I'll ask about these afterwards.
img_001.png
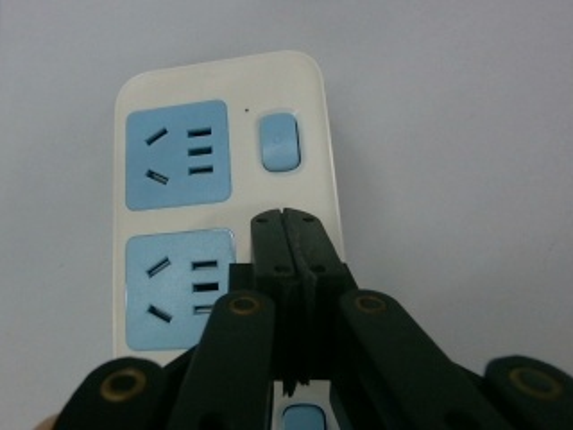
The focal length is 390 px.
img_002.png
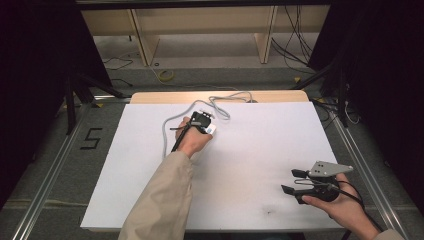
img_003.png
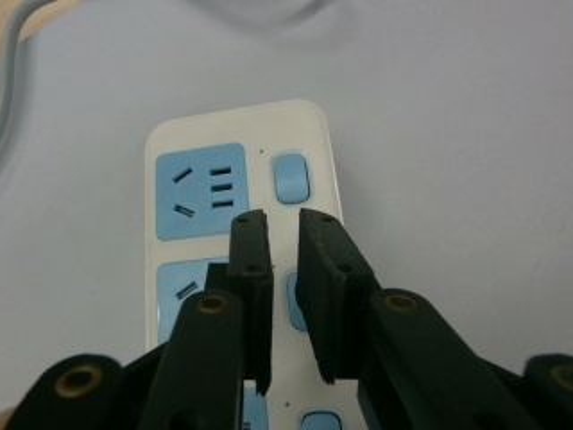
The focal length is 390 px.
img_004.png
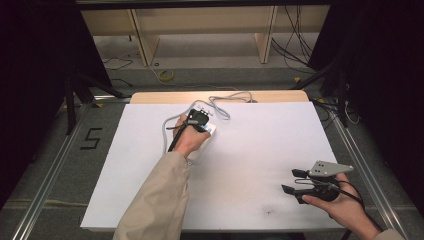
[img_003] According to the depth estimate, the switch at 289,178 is 137 millimeters from the camera.
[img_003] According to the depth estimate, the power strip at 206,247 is 133 millimeters from the camera.
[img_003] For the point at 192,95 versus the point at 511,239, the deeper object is the point at 192,95.
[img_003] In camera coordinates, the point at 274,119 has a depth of 145 millimeters.
